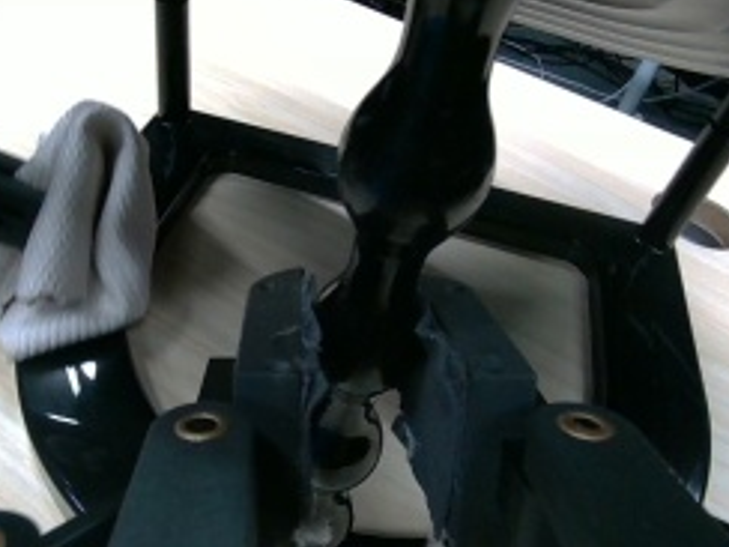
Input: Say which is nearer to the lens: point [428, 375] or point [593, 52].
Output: Point [428, 375] is the nearer one.
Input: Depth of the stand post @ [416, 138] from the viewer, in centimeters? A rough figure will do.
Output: Approximately 8cm.
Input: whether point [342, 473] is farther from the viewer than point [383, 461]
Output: no
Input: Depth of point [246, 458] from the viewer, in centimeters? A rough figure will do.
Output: Approximately 7cm.
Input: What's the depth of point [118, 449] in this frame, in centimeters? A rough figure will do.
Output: It's roughly 20cm from the lens.
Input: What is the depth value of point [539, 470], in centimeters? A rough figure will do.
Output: Depth: 7cm.
